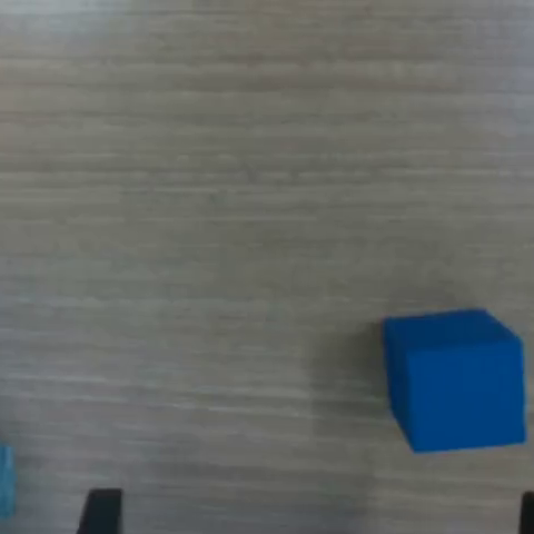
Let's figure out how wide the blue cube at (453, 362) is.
~3.2 cm
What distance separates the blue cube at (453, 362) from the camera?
~15.5 cm
